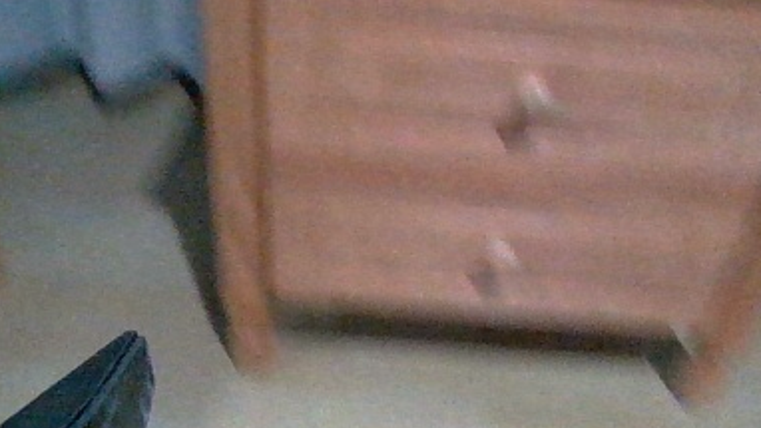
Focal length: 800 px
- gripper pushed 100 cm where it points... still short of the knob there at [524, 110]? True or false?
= False
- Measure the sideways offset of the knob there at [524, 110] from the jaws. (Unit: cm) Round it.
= 8 right
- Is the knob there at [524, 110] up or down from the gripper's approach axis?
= down
